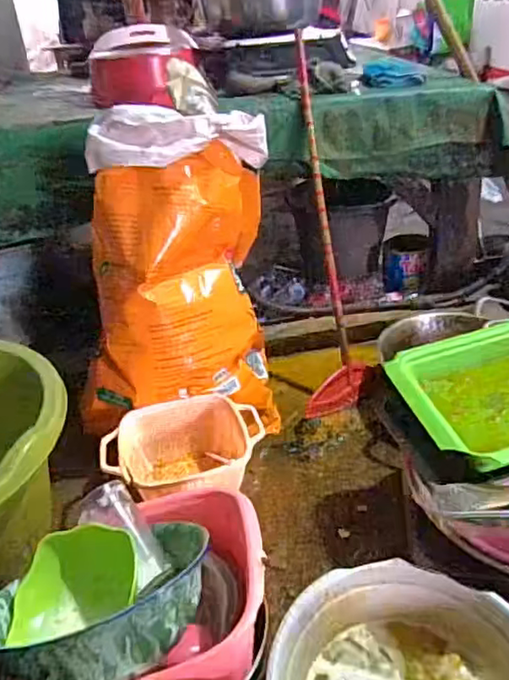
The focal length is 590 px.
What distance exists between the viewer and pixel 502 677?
0.750 meters

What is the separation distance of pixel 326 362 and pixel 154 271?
63.3 cm

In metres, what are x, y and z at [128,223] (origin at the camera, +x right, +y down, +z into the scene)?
(-0.219, -0.203, 1.017)

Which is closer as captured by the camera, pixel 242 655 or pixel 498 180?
pixel 242 655

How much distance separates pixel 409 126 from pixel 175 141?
2.157 feet

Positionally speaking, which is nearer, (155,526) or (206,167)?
(155,526)

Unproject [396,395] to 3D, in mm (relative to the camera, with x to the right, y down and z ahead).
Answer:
(229, 89, 955)

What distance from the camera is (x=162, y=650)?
2.107ft

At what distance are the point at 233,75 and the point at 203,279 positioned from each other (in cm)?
62.9

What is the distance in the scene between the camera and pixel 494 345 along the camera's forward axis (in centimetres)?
103.3

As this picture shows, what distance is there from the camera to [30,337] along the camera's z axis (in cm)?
141.0

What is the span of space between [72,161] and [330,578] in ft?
3.315

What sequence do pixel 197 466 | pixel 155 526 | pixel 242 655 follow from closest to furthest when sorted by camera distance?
pixel 242 655 → pixel 155 526 → pixel 197 466

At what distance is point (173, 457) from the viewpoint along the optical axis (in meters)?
1.171

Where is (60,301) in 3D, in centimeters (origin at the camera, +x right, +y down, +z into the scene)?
(-46.7, -9.4, 141.0)

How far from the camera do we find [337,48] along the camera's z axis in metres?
1.497

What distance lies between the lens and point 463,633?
0.809 meters

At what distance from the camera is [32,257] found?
1363 mm

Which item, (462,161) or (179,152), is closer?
(179,152)

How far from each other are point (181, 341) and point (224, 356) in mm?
111

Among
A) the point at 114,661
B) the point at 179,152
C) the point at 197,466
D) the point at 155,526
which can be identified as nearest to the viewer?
the point at 114,661

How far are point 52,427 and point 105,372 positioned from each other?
0.270m

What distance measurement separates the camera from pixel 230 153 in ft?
3.520
